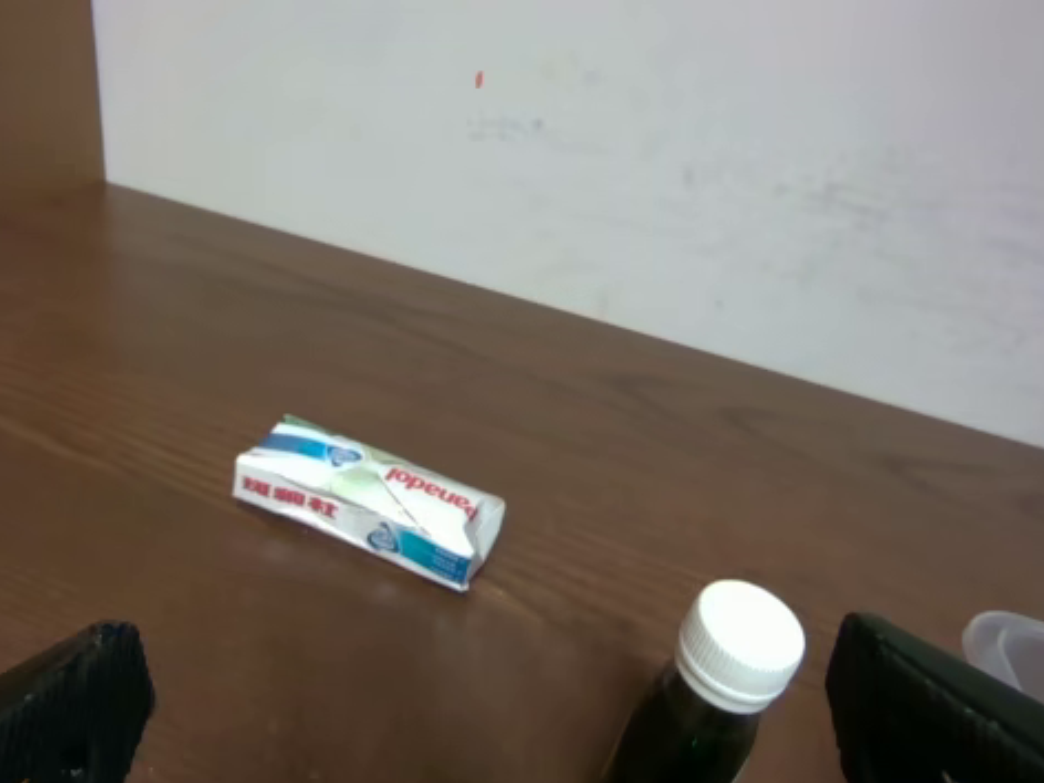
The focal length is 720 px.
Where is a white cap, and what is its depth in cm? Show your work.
Pixel: (739, 638)
Opposite edges: (706, 700), (770, 594)
Size in pixels = √((770 - 706)² + (700 - 594)²) = 124 px
Physical size ≈ 3.4 cm
Depth = focal length · physical size / size in pixels = 720 · 3.4 / 124 = 19.7 cm
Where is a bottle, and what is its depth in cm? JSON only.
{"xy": [691, 731], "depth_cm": 19.1}
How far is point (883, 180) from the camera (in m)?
0.502
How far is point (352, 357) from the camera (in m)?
0.493
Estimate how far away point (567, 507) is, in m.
0.397
